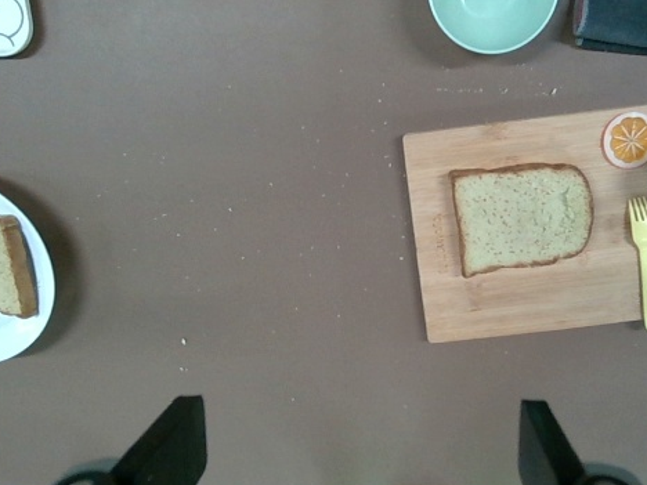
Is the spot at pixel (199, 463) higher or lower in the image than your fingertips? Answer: In the image, the spot at pixel (199, 463) appears lower than the fingertips.
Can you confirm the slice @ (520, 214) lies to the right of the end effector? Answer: yes
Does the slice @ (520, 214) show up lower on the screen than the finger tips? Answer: No.
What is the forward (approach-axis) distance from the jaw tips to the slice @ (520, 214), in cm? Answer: About 39.4 centimetres along the axis.
